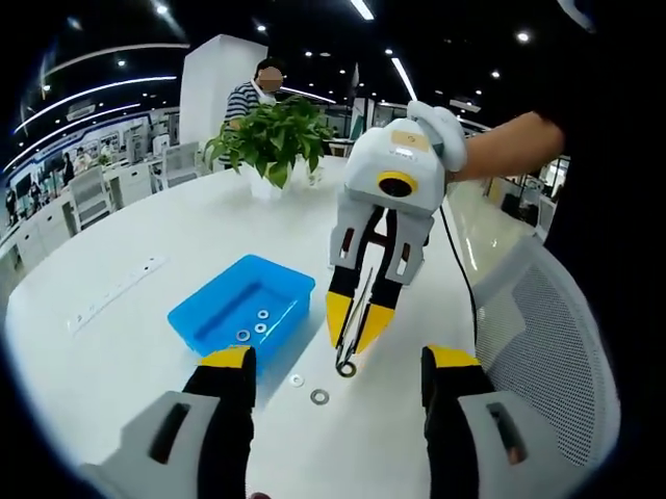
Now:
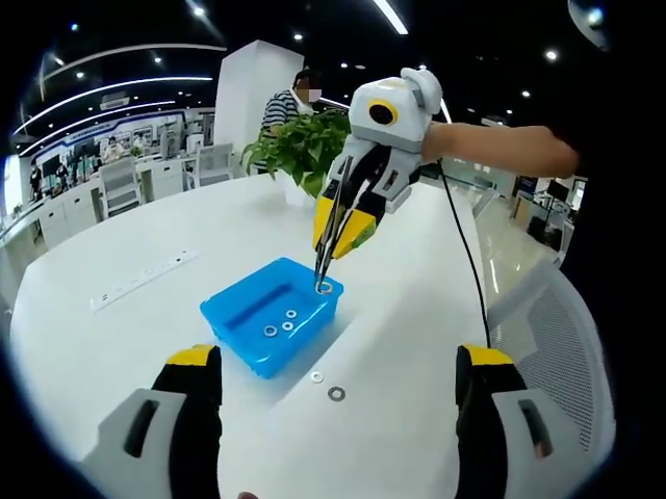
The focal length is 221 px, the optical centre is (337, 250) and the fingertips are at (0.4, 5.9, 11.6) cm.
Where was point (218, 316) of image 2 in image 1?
[187, 325]
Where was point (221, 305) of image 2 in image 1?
[189, 312]
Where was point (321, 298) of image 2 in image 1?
[292, 295]
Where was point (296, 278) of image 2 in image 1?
[264, 275]
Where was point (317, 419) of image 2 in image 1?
[303, 426]
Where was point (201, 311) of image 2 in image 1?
[169, 321]
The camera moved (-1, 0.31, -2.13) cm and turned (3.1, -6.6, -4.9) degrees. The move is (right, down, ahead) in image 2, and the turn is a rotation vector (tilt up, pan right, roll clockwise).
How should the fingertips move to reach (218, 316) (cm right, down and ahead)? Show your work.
Same point in image 1: (187, 325)
Lens distortion: too large to triangulate
Estimated depth ≈ 25.8 cm
Right of the camera ≈ -16.3 cm
Down from the camera ≈ 9.0 cm
Offset = (right, down, depth) - fingertips = (-16.3, 9.0, 25.8) - (0.4, 5.9, 11.6) = (-16.7, 3.1, 14.2) cm
Between the fingers? no
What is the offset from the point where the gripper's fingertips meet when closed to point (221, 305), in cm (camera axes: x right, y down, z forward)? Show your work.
Same point in image 1: (189, 312)
Lens distortion: too large to triangulate
Estimated depth ≈ 26.1 cm
Right of the camera ≈ -15.7 cm
Down from the camera ≈ 7.4 cm
Offset = (right, down, depth) - fingertips = (-15.7, 7.4, 26.1) - (0.4, 5.9, 11.6) = (-16.1, 1.5, 14.5) cm
Between the fingers? no
